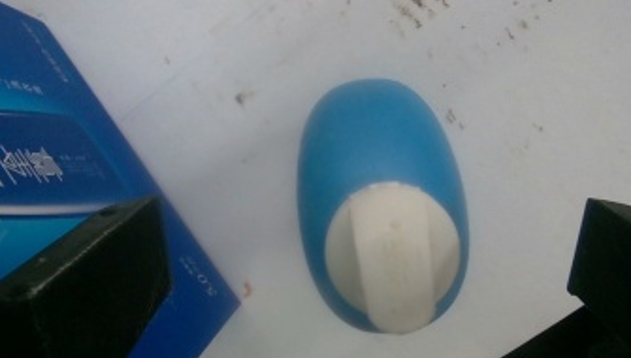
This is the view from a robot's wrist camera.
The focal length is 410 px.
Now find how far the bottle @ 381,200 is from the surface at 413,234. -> 1.1 cm.
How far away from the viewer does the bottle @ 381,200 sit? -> 9.6 cm.
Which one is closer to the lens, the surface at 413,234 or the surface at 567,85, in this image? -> The surface at 413,234.
